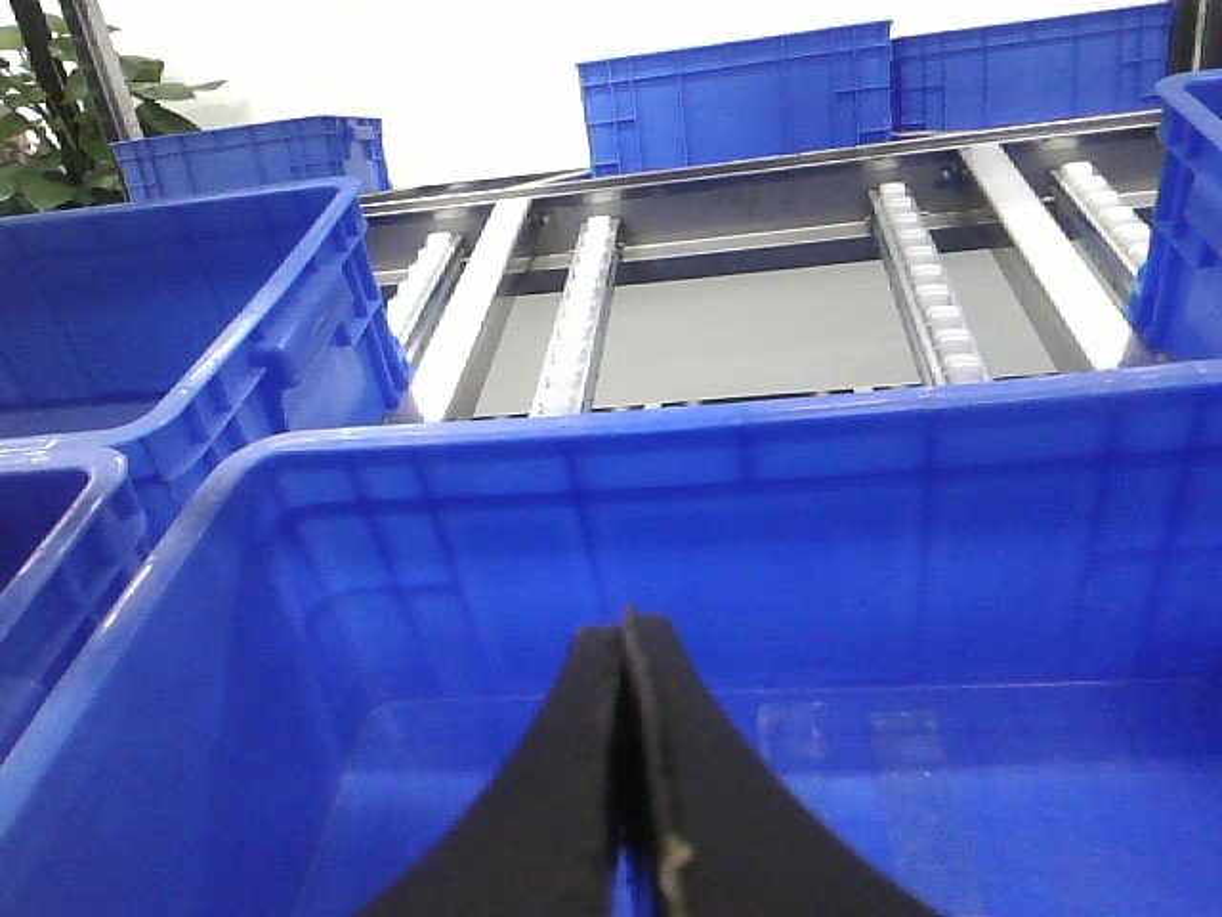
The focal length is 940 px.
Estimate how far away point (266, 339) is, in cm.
52.0
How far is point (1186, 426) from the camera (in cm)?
34.8
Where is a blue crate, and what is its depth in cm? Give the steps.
Location: (808, 90)
Opposite edges: (587, 122), (888, 80)
Size in pixels = √((888 - 587)² + (122 - 80)²) = 304 px
Real size ≈ 42.5 cm
Distance = focal length × real size / size in pixels = 940 × 42.5 / 304 = 131.4 cm
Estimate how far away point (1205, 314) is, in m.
0.564
